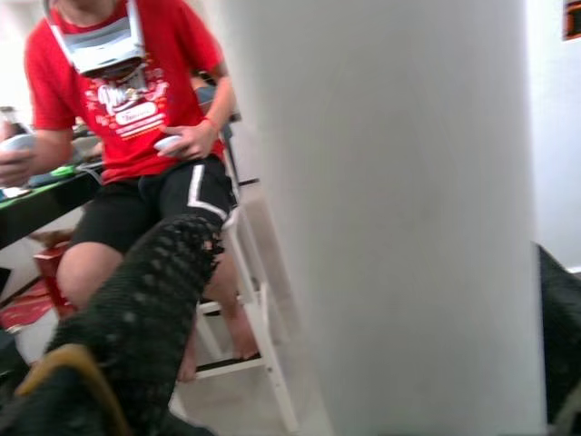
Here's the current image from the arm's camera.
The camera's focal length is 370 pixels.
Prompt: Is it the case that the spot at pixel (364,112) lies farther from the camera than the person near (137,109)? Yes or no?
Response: No

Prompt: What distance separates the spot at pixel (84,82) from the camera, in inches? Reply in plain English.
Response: From where the picture was taken, the spot at pixel (84,82) is about 37.7 in away.

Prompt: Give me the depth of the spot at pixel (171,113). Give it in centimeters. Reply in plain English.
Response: The depth of the spot at pixel (171,113) is 97.8 cm.

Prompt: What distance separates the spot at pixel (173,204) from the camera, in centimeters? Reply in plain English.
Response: The camera is separated from the spot at pixel (173,204) by 88.9 cm.

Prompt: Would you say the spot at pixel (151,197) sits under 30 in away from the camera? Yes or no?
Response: No

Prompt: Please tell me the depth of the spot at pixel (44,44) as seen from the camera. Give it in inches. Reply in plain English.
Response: The spot at pixel (44,44) has a depth from the camera of 36.4 in.

